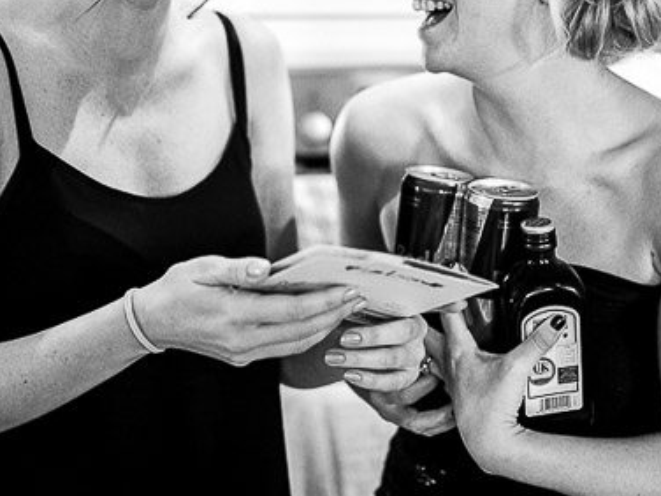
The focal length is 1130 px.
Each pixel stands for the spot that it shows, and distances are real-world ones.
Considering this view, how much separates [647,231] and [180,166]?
45 cm

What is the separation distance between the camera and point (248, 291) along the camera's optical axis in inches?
35.8

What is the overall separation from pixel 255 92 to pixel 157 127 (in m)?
0.14

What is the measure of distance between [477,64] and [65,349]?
463 millimetres

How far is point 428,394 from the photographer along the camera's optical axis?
43.1 inches

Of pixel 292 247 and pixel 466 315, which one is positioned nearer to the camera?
pixel 466 315

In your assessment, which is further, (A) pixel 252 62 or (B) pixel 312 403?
(B) pixel 312 403

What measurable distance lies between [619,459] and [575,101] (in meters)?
0.34

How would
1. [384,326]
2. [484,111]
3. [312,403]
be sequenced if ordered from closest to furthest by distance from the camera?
1. [384,326]
2. [484,111]
3. [312,403]

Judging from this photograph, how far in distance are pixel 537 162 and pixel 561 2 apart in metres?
0.16

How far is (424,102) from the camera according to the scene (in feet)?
4.02

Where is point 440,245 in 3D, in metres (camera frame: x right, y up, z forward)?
(0.10, 0.00, 1.00)

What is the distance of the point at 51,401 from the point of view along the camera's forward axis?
98cm

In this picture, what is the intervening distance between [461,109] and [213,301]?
423 mm

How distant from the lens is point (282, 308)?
0.90 metres

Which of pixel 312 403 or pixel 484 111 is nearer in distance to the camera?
pixel 484 111

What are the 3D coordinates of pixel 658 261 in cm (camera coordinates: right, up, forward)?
(31, -1, 106)

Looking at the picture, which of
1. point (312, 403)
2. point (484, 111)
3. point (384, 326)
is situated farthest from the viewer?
point (312, 403)

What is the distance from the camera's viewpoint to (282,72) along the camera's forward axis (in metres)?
1.21

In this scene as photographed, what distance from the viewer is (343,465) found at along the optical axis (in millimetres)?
1831

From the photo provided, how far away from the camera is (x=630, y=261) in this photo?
1.06m

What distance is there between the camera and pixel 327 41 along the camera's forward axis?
1.97 metres

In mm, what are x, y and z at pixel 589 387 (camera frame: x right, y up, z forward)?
(243, -131, 1065)
